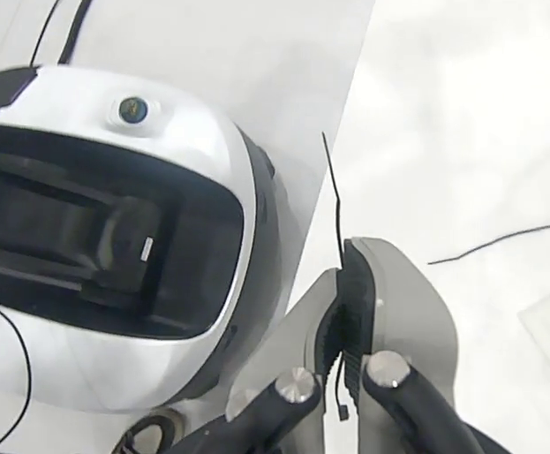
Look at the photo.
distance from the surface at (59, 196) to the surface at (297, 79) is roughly 61 cm
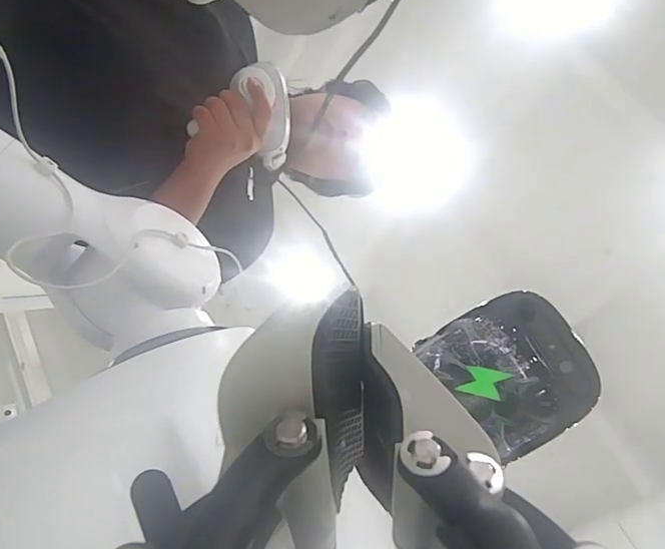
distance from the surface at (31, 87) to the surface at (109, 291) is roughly 46 cm
